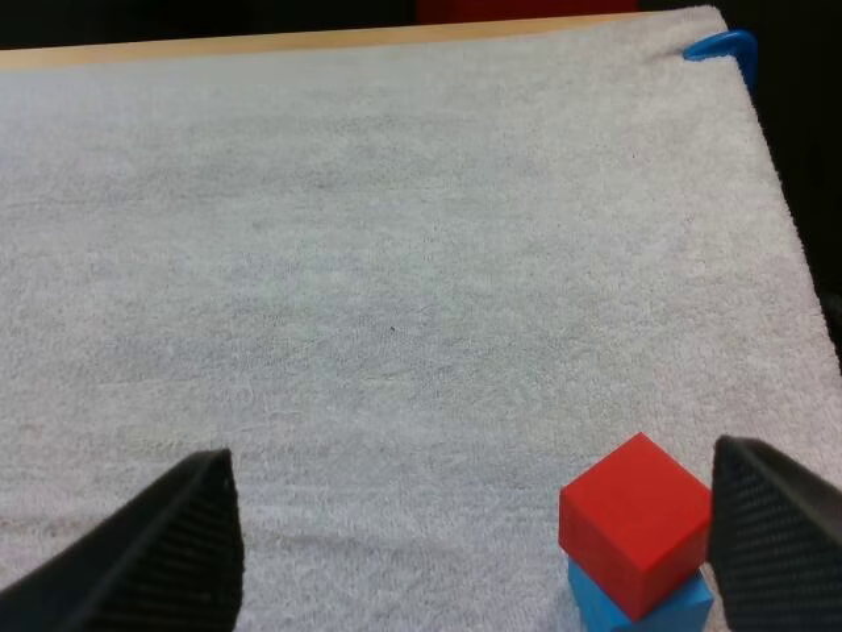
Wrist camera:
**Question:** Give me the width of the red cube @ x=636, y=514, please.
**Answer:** Roughly 50 millimetres.

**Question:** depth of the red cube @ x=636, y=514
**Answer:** It's 266 millimetres away.

